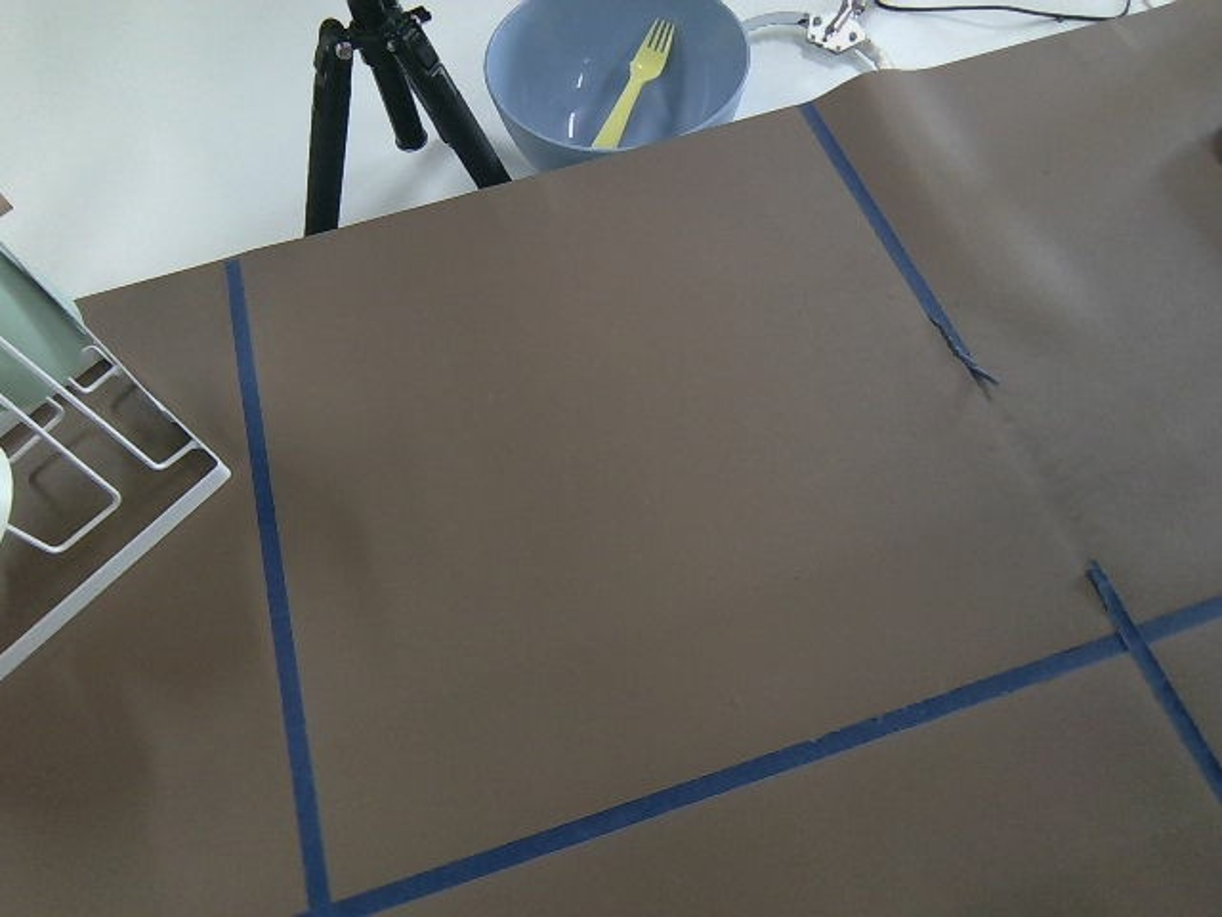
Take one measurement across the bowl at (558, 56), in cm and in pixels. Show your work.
Physical size ≈ 18.6 cm
Edges: (487, 85), (741, 85)
Size in pixels = 741 − 487 = 254 px
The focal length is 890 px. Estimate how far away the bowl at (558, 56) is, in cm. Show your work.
Depth = focal length × physical size ÷ size in pixels = 890 × 18.6 ÷ 254 = 65.2 cm
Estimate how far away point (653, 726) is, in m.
0.42
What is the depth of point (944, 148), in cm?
58.7
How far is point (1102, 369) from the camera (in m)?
0.50
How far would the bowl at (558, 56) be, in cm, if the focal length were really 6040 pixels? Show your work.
Depth = focal length × physical size ÷ size in pixels = 6040 × 18.6 ÷ 254 = 442.3 cm
